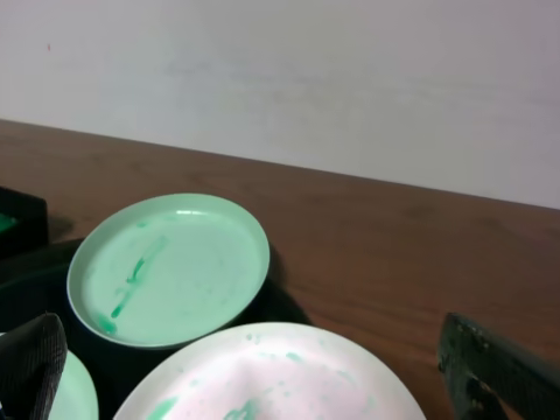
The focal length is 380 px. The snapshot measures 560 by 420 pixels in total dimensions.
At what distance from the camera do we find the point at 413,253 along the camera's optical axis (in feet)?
1.43

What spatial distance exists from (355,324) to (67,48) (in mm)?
704

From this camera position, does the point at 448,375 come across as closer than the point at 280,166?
Yes

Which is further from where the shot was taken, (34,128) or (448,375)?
(34,128)

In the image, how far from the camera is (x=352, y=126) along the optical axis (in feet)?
1.91

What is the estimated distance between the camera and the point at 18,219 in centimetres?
43.3

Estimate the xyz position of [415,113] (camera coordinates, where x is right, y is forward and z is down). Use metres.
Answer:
(0.188, 0.547, -0.135)

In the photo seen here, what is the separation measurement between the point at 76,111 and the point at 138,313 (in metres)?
0.58

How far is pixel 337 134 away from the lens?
59.3 cm

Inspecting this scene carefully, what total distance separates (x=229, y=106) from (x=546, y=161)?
1.502 ft

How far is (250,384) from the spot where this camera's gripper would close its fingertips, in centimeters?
18.5

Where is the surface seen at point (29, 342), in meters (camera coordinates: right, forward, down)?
(-0.053, 0.076, 0.028)

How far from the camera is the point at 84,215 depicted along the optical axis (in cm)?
46.9

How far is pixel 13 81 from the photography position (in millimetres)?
751

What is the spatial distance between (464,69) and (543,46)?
0.08 metres

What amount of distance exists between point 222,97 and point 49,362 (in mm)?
585

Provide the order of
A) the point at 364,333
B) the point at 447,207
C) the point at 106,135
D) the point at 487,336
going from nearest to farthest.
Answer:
the point at 487,336 < the point at 364,333 < the point at 447,207 < the point at 106,135

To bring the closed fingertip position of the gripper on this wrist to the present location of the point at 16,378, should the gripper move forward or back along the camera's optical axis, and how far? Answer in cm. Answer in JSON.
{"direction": "back", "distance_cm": 2.2}

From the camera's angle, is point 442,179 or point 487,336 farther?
point 442,179

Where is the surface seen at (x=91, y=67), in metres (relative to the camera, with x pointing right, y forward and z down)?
(-0.353, 0.676, -0.269)

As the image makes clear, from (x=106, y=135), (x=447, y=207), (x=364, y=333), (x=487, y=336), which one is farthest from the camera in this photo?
(x=106, y=135)

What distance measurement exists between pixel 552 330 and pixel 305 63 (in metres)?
0.43

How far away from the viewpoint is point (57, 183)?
1.787 feet

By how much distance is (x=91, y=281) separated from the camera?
1.099 feet

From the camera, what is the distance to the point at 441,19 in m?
0.49

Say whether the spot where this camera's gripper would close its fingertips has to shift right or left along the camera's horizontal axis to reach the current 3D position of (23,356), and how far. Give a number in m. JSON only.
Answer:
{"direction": "left", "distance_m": 0.044}

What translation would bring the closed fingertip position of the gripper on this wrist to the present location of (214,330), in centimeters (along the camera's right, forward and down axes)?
(-4.4, 20.3, 6.2)
